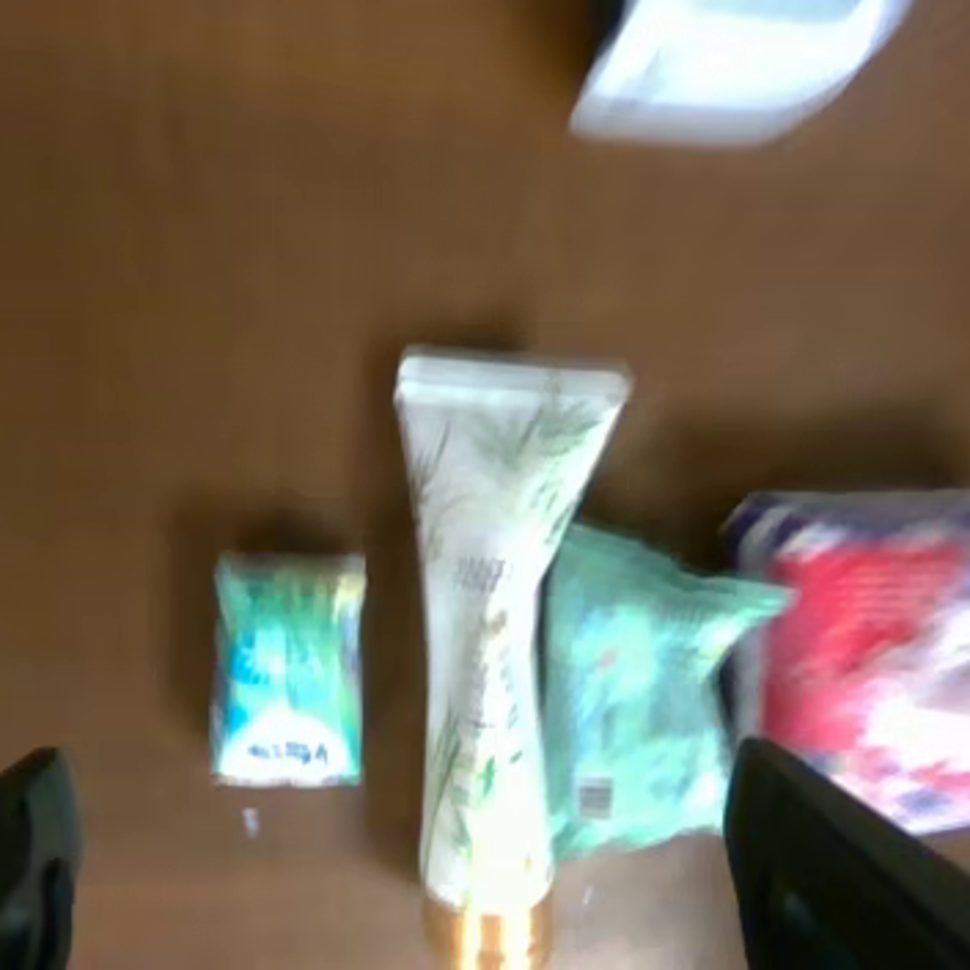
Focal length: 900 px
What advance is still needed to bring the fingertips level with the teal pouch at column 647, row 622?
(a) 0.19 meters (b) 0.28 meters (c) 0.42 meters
a
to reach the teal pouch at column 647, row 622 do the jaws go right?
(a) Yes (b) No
a
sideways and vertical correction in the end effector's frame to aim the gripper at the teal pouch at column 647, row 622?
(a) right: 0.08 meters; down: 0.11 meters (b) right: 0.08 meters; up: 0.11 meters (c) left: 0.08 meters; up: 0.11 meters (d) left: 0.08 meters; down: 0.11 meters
a
